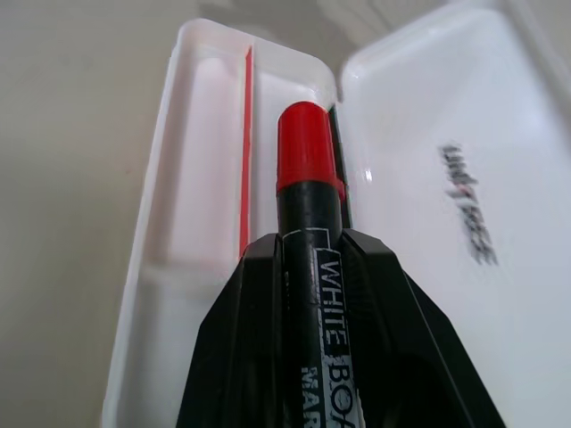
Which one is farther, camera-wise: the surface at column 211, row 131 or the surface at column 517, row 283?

The surface at column 211, row 131.

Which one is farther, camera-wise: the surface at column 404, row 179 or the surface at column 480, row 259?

The surface at column 404, row 179.

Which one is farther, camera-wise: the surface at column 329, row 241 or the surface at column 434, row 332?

The surface at column 329, row 241.

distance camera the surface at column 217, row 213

Around 0.149 metres.

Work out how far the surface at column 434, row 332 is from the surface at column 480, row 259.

Around 0.086 metres.

